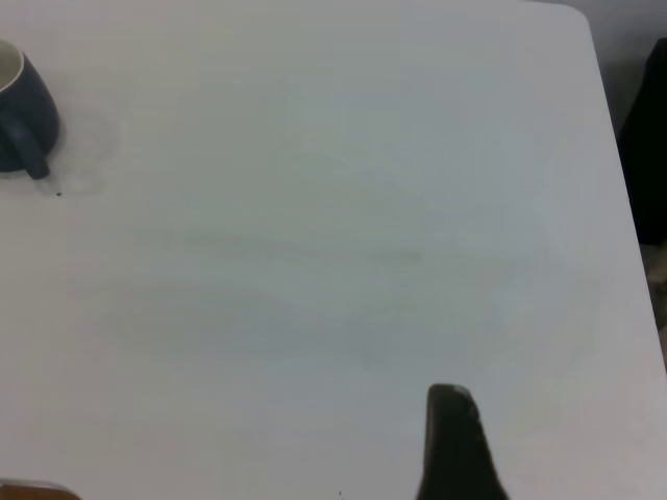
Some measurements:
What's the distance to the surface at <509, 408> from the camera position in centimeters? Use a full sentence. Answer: From where the picture was taken, the surface at <509, 408> is about 47.3 centimeters away.
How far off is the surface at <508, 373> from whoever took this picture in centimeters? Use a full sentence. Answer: The surface at <508, 373> is at a depth of 48.7 centimeters.
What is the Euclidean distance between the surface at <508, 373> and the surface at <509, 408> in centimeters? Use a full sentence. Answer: The surface at <509, 408> lies at a distance from the surface at <508, 373> of about 2.8 centimeters.
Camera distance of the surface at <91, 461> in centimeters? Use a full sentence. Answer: The camera is separated from the surface at <91, 461> by 43.9 centimeters.
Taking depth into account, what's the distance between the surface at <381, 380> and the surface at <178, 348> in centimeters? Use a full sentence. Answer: The surface at <381, 380> and the surface at <178, 348> sit about 15.6 centimeters from each other.
